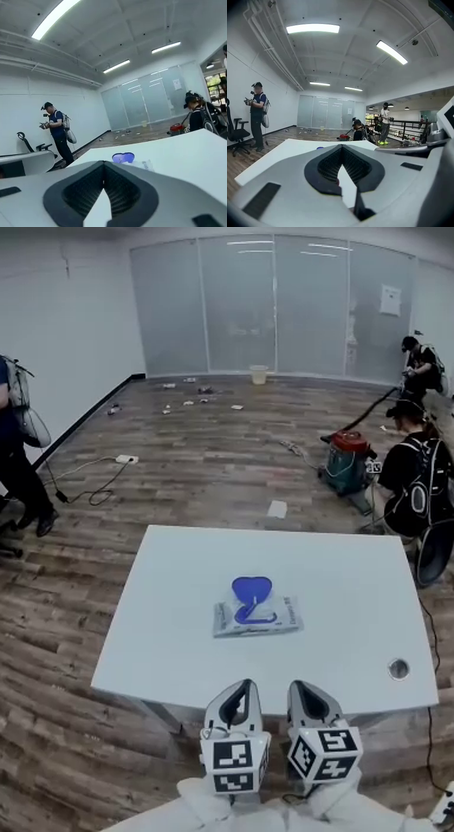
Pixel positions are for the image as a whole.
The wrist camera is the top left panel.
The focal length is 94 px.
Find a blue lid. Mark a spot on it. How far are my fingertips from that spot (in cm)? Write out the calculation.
Where the fingertips would meet: at (98, 161), depth ≈ 10.7 cm
Blue lid: at (123, 159), depth ≈ 41.1 cm
Forward = object depth − fingertip depth = 41.1 − 10.7 = 30.4 cm
Right of the fingertips ≈ 9.4 cm
Down from the fingertips ≈ 14.3 cm
Straight-line distance = √(forward² + right² + down²) = √(30.4² + 9.4² + 14.3²) = 34.9 cm
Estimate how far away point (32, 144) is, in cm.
195.7
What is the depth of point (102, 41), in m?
3.051
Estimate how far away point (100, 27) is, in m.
2.352
